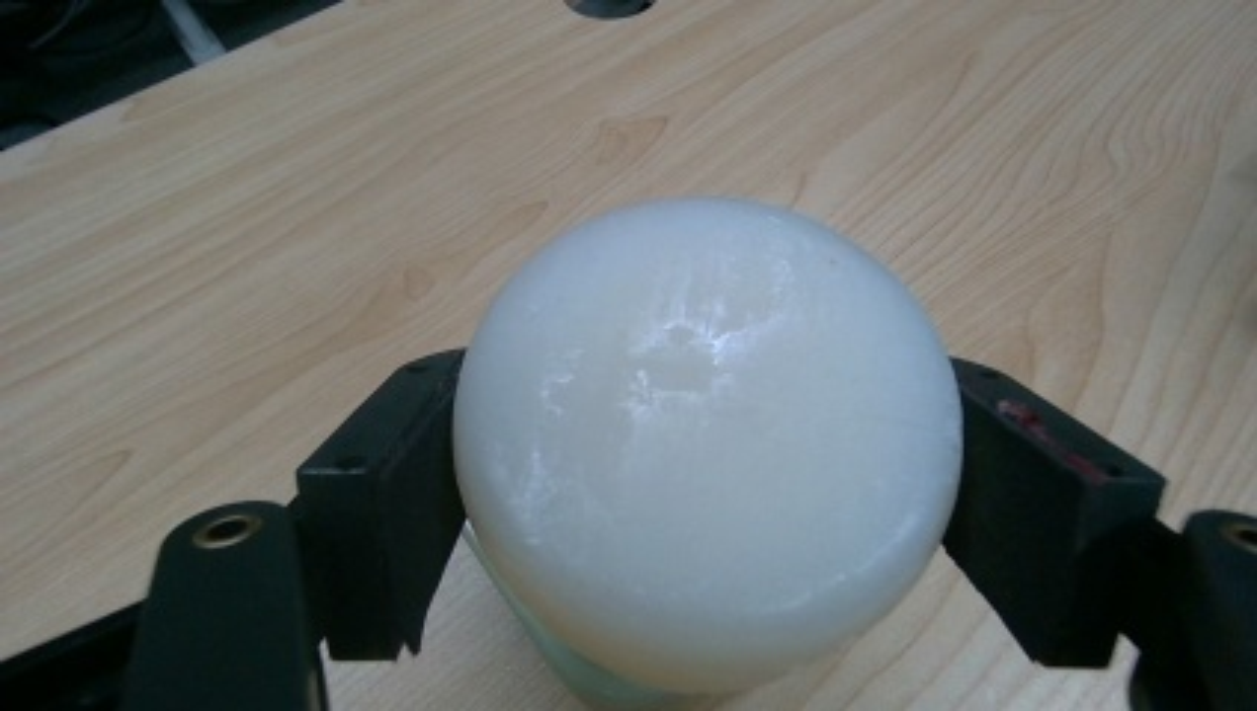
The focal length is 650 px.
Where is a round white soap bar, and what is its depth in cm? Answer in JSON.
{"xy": [710, 404], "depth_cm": 6.4}
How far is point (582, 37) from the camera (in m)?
0.30
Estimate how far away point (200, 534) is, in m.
0.06
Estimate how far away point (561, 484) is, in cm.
6.3
